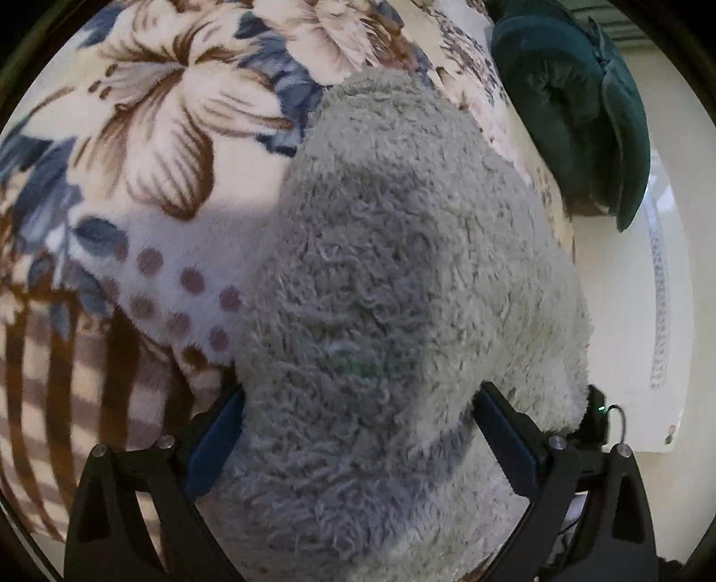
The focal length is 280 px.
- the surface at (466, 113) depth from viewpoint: 244 millimeters
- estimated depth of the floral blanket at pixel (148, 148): 80 millimeters
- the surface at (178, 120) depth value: 86 millimeters
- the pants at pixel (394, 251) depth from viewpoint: 98 millimeters
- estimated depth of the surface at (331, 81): 136 millimeters
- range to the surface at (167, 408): 92 millimeters
